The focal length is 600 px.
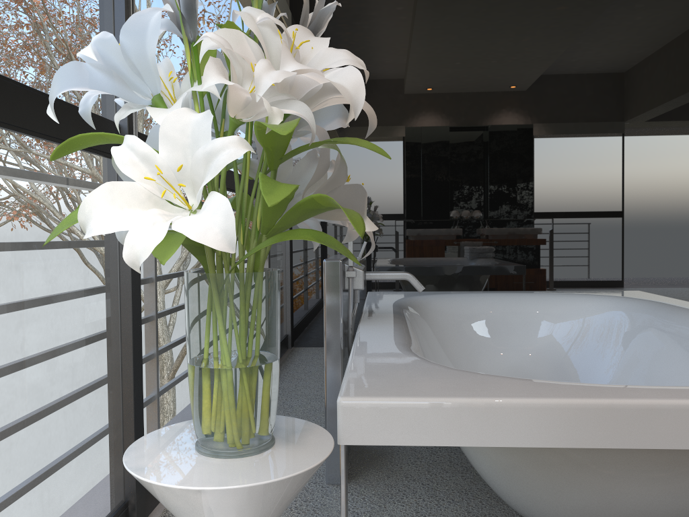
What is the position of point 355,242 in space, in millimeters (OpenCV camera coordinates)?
(78, -73, 4167)

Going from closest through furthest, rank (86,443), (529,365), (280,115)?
(280,115), (529,365), (86,443)

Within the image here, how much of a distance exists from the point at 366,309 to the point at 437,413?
4.13 feet

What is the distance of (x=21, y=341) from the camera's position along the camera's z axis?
195cm

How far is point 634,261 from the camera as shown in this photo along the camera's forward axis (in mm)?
4044

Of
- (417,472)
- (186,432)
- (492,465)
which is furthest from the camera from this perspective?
(417,472)

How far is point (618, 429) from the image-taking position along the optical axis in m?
1.02

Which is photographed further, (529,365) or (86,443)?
(86,443)

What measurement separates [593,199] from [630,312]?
5.71ft

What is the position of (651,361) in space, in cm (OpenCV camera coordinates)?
(115, 41, 224)

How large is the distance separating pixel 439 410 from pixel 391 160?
10.6 feet

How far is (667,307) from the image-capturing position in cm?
231

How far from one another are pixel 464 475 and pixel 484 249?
2352mm

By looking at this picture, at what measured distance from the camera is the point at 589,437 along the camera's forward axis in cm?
102

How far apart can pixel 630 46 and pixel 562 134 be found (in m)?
0.73

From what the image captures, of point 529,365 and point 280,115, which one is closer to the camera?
point 280,115

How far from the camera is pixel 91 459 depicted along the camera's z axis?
1954 millimetres

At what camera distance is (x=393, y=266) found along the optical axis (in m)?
4.15

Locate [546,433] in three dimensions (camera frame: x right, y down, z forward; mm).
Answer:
(348, 311, 1026)

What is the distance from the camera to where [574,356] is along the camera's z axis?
8.61 ft

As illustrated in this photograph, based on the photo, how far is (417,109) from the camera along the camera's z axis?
162 inches

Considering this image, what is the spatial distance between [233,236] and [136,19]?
0.31 metres

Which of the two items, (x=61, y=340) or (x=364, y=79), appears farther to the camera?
(x=364, y=79)
